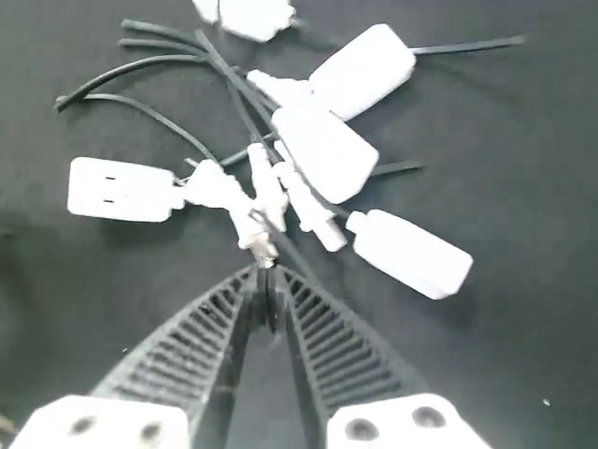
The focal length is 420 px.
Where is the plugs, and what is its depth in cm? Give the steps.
Location: (266, 181)
Edges: (255, 189), (281, 185)
Size in pixels = √((281 - 255)² + (189 - 185)²) = 26 px
True size ≈ 1.4 cm
Depth = focal length × true size / size in pixels = 420 × 1.4 / 26 = 22.6 cm
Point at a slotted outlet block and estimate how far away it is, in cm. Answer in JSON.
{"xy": [117, 190], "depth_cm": 22.3}
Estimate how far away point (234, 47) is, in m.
0.256
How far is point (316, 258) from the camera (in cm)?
22.5
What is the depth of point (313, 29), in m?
0.252
